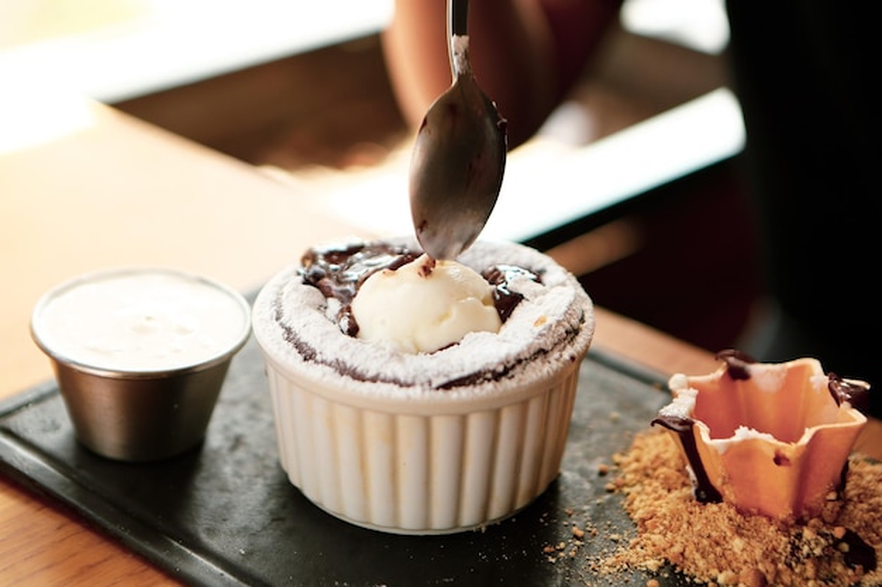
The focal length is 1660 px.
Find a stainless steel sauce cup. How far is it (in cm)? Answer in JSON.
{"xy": [130, 372], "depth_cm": 46.3}
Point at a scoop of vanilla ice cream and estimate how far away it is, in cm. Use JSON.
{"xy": [424, 306], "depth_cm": 45.2}
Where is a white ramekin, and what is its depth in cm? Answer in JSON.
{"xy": [419, 438], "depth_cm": 44.7}
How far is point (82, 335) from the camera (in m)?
0.48
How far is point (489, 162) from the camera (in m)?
0.45
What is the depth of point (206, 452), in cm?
49.2
